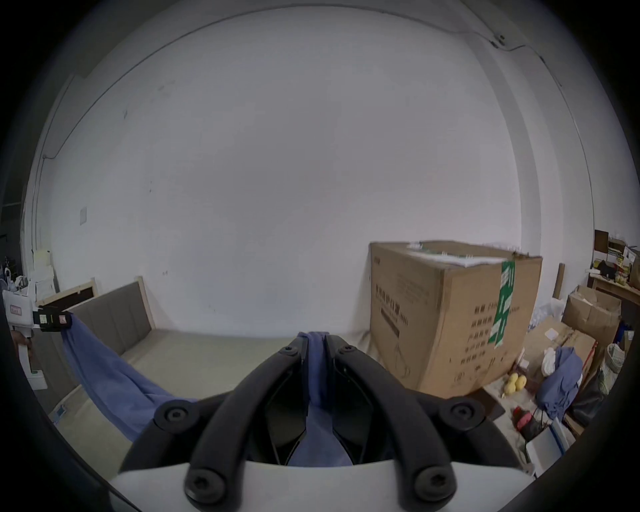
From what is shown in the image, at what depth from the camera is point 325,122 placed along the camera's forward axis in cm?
84.1

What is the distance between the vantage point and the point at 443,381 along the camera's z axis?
41.1 centimetres

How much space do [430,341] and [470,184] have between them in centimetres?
102.4

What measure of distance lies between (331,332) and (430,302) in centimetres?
71.1

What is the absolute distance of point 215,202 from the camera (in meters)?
0.920

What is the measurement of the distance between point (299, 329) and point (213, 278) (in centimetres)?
57.7

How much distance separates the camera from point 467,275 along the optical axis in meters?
0.360

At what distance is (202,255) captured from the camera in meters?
0.968

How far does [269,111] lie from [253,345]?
1.287m

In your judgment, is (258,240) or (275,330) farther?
(275,330)

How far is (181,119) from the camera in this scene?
32.43 inches

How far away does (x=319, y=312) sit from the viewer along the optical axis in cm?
100.1

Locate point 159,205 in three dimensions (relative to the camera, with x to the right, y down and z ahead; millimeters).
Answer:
(-1057, -336, 923)

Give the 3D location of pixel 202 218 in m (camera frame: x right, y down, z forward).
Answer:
(-0.669, -0.215, 0.935)

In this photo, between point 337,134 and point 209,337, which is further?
point 209,337

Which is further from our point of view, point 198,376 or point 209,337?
point 209,337

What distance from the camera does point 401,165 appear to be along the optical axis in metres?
0.870

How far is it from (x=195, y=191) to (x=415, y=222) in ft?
4.097

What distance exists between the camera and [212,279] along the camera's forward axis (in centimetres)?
98.8

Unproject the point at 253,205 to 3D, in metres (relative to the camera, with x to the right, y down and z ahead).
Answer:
(-0.343, -0.264, 0.920)

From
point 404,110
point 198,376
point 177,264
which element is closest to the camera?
point 198,376

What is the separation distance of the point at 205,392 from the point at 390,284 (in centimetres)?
87.0

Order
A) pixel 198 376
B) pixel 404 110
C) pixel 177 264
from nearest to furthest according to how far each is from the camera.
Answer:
pixel 198 376, pixel 404 110, pixel 177 264
